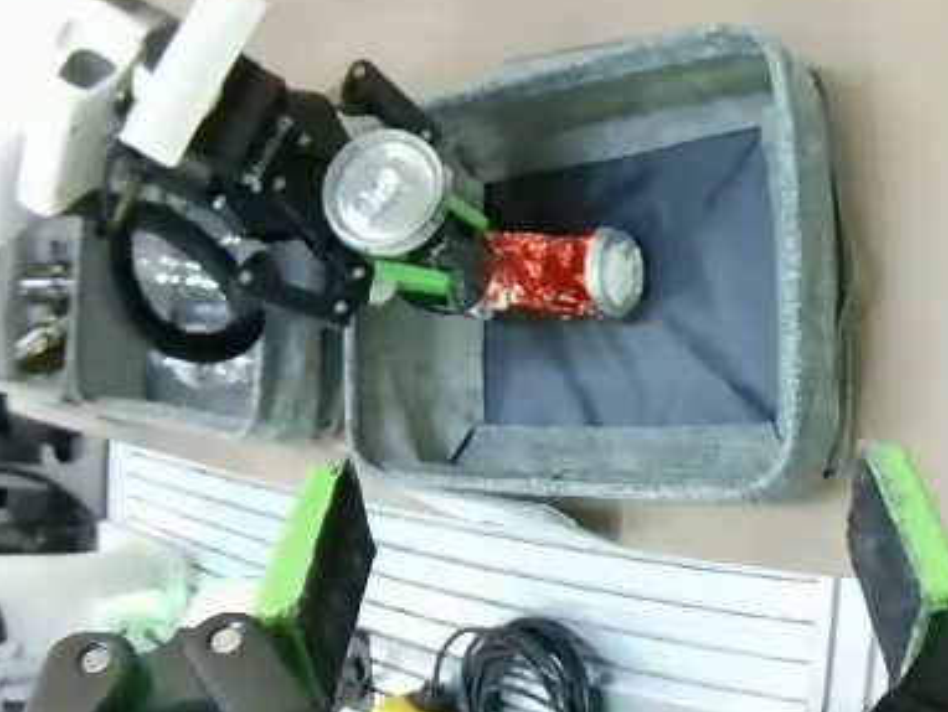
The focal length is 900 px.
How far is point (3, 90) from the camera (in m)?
0.352
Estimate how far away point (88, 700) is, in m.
0.086
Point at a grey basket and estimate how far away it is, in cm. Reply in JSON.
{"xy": [651, 95], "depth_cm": 49.8}
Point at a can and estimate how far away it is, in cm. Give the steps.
Position in the image: (552, 276)
Edges: (558, 315), (559, 235)
Apparent size = sqrt((559 - 558)**2 + (315 - 235)**2) = 80 px
Physical size ~ 4.4 cm
Depth = focal length * physical size / apparent size = 900 * 4.4 / 80 = 49.5 cm
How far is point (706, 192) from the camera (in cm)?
50.1
